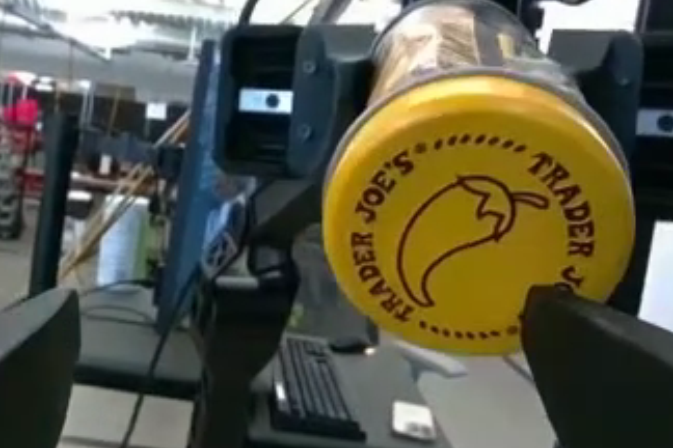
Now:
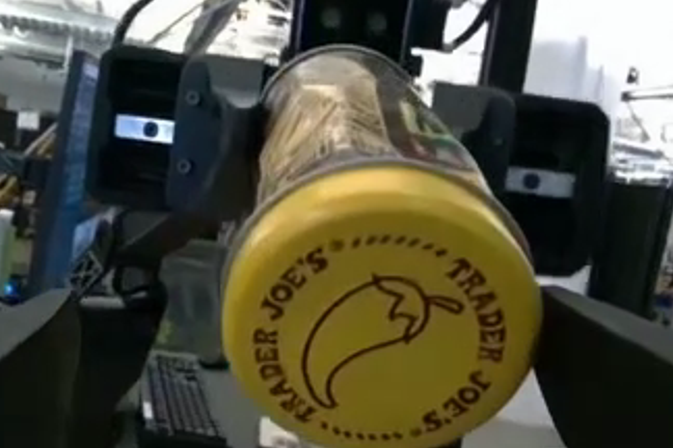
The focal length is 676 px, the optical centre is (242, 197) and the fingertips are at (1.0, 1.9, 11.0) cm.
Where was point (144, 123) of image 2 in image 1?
[266, 95]
